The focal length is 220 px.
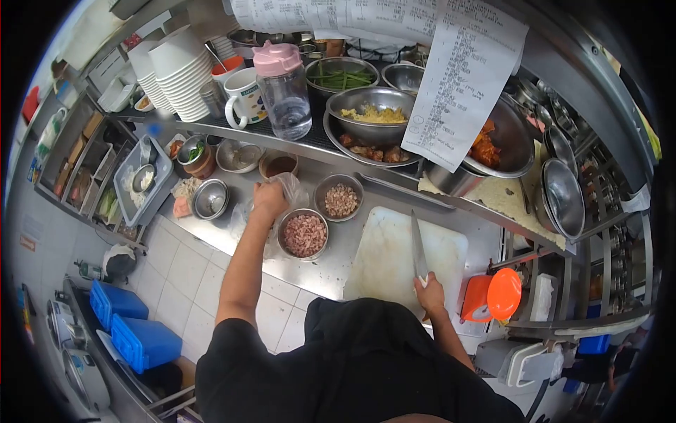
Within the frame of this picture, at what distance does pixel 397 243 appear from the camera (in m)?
0.70

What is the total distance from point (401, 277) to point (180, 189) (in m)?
0.96

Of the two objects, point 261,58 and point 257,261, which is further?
point 257,261

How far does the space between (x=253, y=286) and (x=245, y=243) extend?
99mm

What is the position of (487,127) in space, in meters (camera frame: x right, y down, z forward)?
(0.233, -0.134, 0.255)

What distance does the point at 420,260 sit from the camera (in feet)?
2.18

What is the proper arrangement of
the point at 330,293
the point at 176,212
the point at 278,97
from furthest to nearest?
the point at 176,212
the point at 330,293
the point at 278,97

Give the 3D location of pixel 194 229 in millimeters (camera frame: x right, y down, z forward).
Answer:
(-620, 69, 795)

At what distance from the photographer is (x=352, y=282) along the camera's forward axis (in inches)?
26.46

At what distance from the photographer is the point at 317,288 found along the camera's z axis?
683 mm

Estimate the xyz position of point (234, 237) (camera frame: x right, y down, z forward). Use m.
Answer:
(-0.327, 0.076, 0.638)

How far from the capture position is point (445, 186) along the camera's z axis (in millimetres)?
337

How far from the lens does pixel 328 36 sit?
0.560ft

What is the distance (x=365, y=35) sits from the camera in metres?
0.16

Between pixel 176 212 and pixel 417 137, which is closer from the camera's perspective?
pixel 417 137

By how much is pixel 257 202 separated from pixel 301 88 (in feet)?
1.07

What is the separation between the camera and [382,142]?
0.31 metres

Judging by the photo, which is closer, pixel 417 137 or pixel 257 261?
pixel 417 137

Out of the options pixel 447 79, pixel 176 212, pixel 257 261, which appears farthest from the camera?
pixel 176 212

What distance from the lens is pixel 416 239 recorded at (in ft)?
2.25

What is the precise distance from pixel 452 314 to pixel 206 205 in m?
1.02

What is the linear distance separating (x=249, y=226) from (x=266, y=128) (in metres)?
0.23

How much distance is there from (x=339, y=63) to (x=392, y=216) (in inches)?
20.23
